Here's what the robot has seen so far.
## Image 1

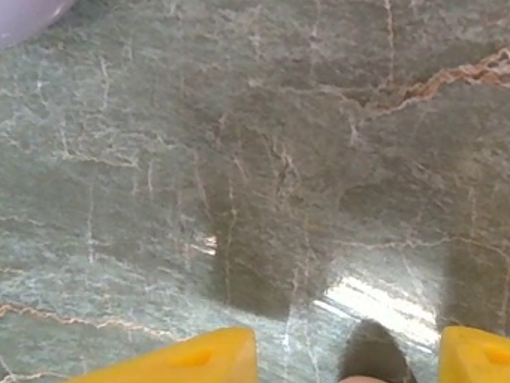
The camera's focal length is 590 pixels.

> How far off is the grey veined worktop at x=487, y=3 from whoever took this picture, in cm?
about 7.5 centimeters
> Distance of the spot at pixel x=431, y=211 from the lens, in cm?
about 9.0 centimeters
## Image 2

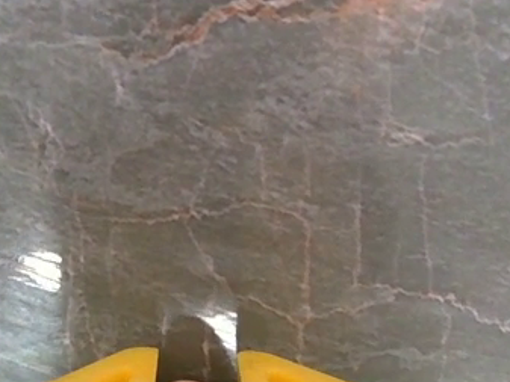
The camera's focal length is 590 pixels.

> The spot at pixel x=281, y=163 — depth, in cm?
about 8.2 centimeters
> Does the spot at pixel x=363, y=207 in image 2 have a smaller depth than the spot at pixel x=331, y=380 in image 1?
yes
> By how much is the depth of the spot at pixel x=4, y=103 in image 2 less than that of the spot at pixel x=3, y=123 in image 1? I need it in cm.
2.7 centimeters
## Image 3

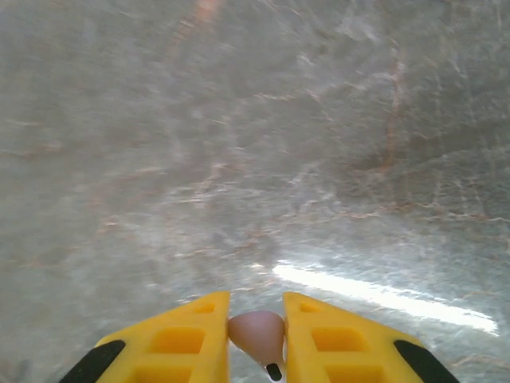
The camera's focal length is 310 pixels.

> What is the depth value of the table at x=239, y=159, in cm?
about 14.5 centimeters
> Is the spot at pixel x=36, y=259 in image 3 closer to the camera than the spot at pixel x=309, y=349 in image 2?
no
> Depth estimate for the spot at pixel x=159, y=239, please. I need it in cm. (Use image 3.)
about 18.6 centimeters
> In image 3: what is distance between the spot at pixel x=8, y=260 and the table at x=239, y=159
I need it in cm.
about 29.6 centimeters
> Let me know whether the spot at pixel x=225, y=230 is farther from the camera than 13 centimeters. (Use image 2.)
no
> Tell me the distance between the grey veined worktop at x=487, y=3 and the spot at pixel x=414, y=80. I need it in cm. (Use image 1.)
about 1.5 centimeters
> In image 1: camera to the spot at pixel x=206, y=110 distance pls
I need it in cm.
about 9.3 centimeters
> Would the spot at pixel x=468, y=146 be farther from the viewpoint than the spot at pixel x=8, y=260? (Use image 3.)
no
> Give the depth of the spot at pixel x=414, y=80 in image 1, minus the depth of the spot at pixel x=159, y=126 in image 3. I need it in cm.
-8.2 centimeters
